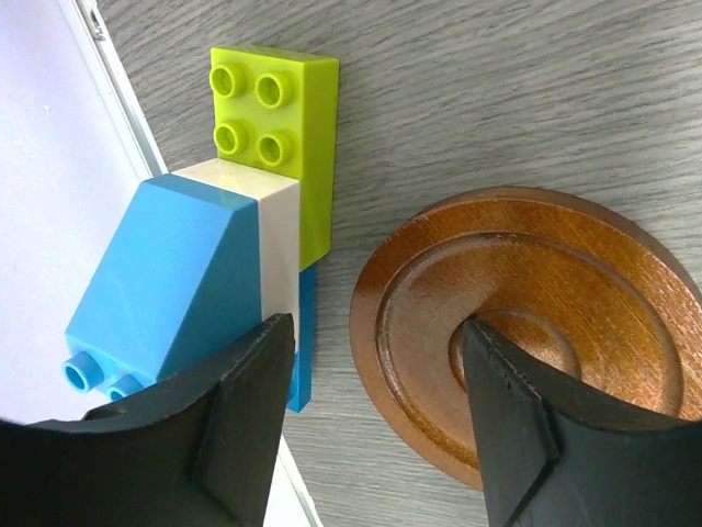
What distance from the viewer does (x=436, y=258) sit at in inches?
5.45

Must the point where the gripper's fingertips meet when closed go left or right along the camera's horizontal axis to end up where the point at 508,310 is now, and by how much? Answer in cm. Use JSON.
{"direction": "right", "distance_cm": 3.7}

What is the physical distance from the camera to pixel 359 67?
0.137 metres

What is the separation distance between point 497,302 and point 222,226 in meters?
0.078

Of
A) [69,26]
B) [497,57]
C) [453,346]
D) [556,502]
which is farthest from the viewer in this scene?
[69,26]

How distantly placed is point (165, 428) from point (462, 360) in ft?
0.330

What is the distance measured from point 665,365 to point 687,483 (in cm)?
8.9

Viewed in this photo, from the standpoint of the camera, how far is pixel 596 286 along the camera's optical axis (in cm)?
11.7

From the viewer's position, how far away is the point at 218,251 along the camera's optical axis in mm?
117

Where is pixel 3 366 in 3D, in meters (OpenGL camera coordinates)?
(-0.144, -0.043, -0.205)

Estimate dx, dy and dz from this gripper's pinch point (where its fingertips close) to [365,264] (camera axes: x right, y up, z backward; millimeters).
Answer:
(-3, 19, -16)

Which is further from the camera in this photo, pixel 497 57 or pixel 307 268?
pixel 307 268

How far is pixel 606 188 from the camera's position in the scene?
0.383 ft

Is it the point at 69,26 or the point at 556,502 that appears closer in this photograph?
the point at 556,502

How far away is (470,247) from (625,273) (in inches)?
1.58

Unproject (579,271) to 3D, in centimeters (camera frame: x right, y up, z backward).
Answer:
(5.9, -0.2, -11.8)

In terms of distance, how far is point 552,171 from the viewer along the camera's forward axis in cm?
12.2

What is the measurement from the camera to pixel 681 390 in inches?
4.56

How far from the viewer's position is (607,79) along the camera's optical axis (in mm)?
107

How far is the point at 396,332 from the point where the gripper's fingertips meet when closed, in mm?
11

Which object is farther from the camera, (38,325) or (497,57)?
(38,325)

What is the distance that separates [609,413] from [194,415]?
64 millimetres

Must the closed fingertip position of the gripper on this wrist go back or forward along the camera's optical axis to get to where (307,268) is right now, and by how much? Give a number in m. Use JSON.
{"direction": "forward", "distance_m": 0.019}

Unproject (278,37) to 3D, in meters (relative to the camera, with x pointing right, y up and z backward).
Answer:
(-0.022, 0.068, -0.146)

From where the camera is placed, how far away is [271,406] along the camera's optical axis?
0.395 ft

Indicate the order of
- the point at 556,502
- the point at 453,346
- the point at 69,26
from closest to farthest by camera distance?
the point at 556,502 < the point at 453,346 < the point at 69,26

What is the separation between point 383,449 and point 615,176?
14.2 cm
